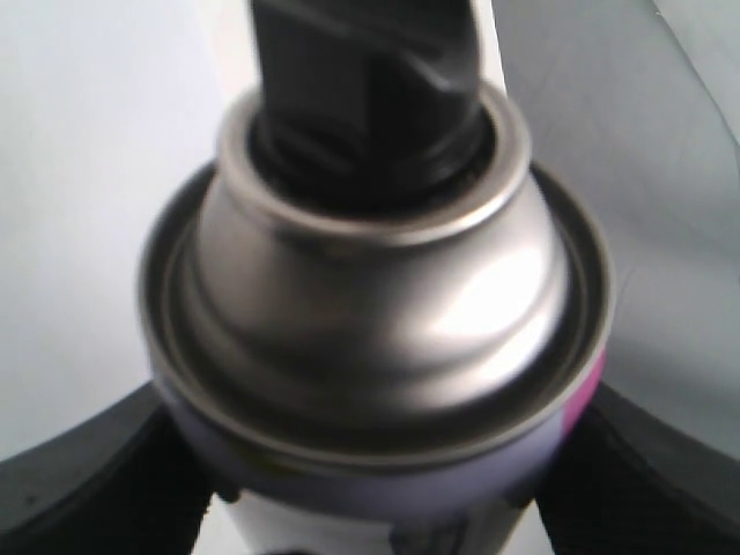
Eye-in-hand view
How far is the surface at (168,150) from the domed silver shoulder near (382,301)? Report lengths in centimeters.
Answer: 18.0 cm
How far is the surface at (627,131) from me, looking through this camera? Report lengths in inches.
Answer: 28.1 in
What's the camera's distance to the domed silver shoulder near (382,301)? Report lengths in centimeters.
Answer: 7.0 cm
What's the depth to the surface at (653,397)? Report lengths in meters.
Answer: 0.892 m
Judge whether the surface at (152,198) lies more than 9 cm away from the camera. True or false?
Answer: True
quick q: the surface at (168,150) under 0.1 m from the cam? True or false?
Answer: False
